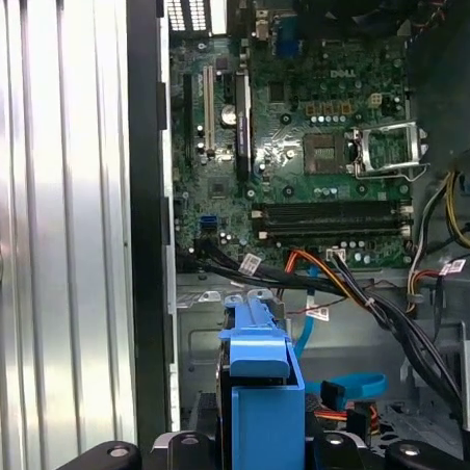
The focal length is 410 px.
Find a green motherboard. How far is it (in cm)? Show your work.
Pixel: (310, 96)
Endpoints: (290, 55), (290, 245)
Apparent size = 245 − 55 = 190 px
Real size ≈ 19.8 cm
Depth = focal length × real size ÷ apparent size = 410 × 19.8 ÷ 190 = 42.7 cm
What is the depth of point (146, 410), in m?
0.26
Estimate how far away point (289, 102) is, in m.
0.42
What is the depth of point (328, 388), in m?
0.24
